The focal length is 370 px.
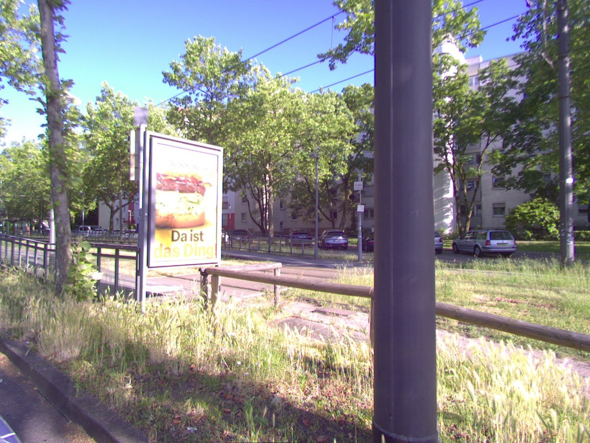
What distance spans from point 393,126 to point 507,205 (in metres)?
42.5

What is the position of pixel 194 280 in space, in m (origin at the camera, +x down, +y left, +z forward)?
(1.54, 2.71, 9.76)

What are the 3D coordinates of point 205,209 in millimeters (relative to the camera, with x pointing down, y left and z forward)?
(-195, 1478, 5942)

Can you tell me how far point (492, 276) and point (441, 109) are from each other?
9705mm

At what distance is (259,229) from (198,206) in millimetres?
38018

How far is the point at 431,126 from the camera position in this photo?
1.97 m

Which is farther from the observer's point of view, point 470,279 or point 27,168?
point 27,168

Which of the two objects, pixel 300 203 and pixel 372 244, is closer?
pixel 372 244

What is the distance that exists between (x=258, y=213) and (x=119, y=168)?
71.2 ft

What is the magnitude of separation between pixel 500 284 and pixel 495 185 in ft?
127

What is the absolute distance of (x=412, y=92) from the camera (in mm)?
1976

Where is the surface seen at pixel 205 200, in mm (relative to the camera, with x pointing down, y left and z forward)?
(-334, 1485, 5998)

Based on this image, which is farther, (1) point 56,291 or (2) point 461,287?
(2) point 461,287

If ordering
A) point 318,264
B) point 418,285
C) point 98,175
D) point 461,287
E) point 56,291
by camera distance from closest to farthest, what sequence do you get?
point 56,291 < point 461,287 < point 418,285 < point 318,264 < point 98,175

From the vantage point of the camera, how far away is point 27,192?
1885 inches

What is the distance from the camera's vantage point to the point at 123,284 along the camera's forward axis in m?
8.63

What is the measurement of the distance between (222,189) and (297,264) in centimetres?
881

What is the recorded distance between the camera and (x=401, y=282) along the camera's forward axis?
31.2ft

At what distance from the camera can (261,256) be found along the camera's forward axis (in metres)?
17.8

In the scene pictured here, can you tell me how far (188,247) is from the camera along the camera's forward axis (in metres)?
5.71

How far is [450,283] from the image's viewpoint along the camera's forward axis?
937 cm

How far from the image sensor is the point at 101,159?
100 feet

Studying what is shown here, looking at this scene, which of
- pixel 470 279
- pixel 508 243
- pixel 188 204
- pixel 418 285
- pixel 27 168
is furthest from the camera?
pixel 27 168
